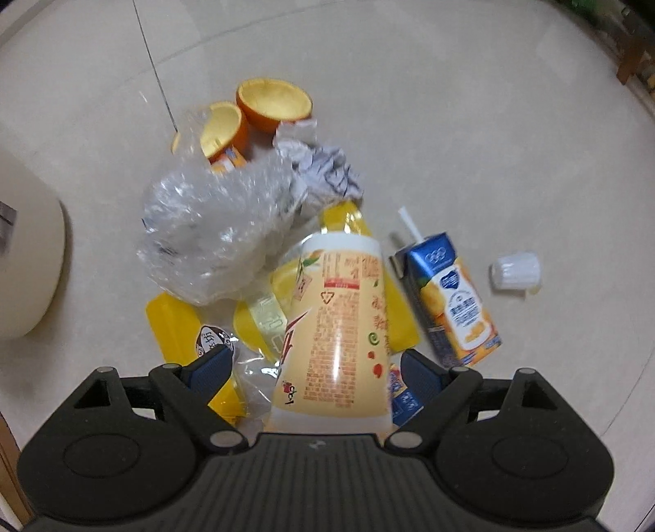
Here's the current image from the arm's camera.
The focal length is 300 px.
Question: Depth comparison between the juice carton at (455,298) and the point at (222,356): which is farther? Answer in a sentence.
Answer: Of the juice carton at (455,298) and the point at (222,356), the camera is farther from the juice carton at (455,298).

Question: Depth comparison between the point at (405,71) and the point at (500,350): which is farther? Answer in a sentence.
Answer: Of the point at (405,71) and the point at (500,350), the camera is farther from the point at (405,71).

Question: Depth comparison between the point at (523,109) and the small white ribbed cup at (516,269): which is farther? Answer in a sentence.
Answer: Of the point at (523,109) and the small white ribbed cup at (516,269), the camera is farther from the point at (523,109).

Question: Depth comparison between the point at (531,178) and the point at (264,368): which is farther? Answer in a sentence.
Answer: Of the point at (531,178) and the point at (264,368), the camera is farther from the point at (531,178).

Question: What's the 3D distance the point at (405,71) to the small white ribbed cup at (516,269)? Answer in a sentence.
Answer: The point at (405,71) and the small white ribbed cup at (516,269) are 285 mm apart.

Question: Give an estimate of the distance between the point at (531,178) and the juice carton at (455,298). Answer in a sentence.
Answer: distance from the point at (531,178) to the juice carton at (455,298) is roughly 224 mm

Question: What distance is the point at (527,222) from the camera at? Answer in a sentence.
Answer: The range from the camera to the point at (527,222) is 295 mm.

